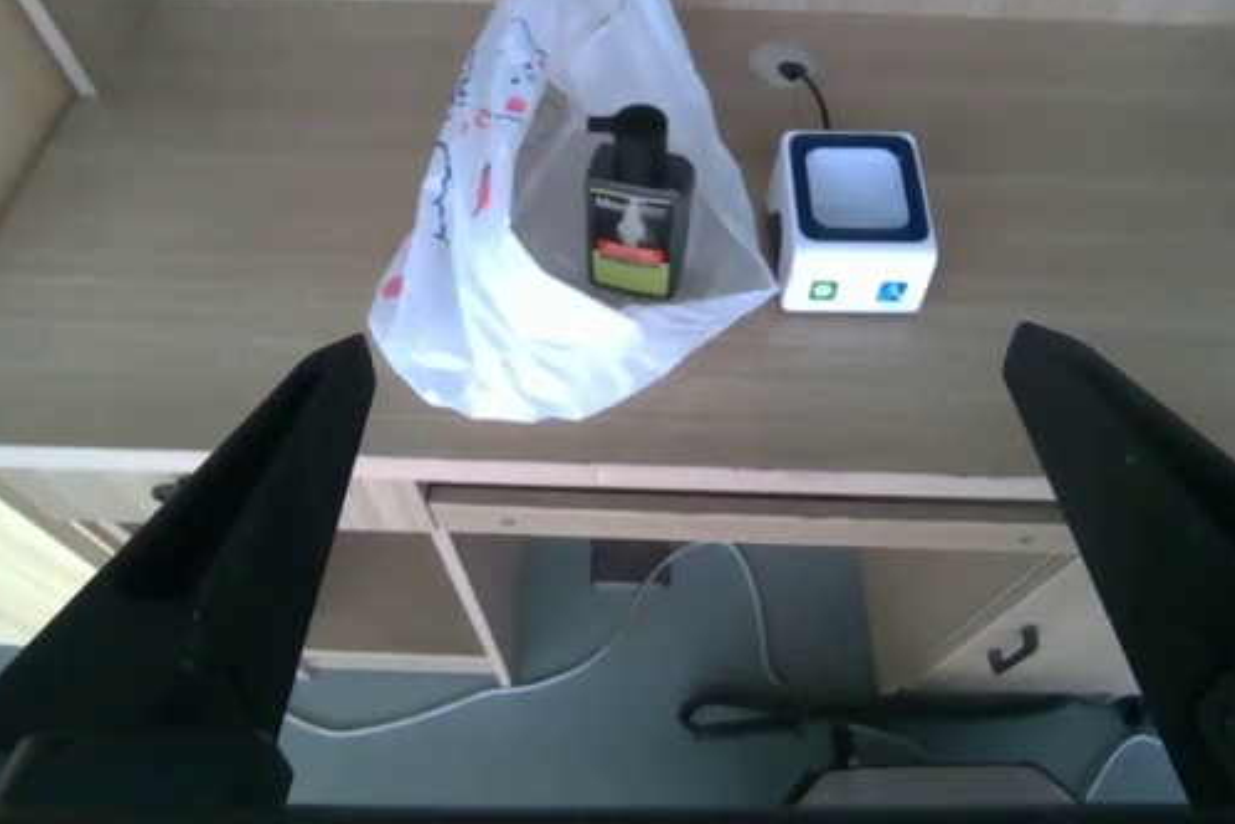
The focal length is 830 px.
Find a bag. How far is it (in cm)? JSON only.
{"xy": [487, 304], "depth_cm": 43.4}
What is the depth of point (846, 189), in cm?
52.9
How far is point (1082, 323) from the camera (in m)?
0.549
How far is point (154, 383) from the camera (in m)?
0.515
